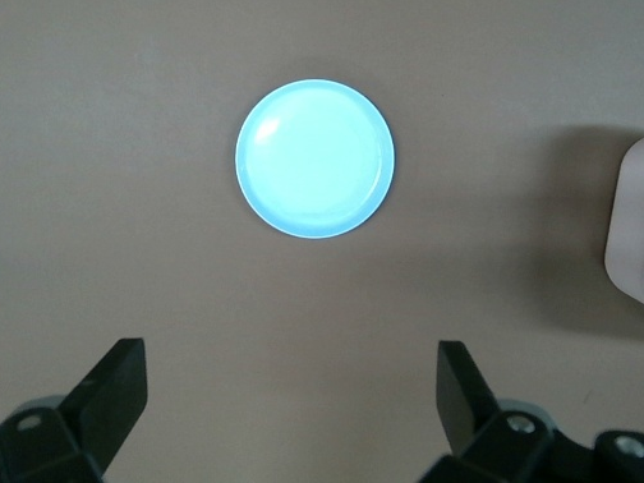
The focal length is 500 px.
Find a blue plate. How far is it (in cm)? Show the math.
Position in the image: (314, 159)
Edges: (235, 159), (394, 159)
Span in the image = 394 - 235 = 159 px
Physical span ≈ 18.8 cm
Depth = focal length · physical span / span in the image = 500 · 18.8 / 159 = 59.1 cm
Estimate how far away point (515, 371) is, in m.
0.618
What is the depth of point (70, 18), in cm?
58.6
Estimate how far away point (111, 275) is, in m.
0.606
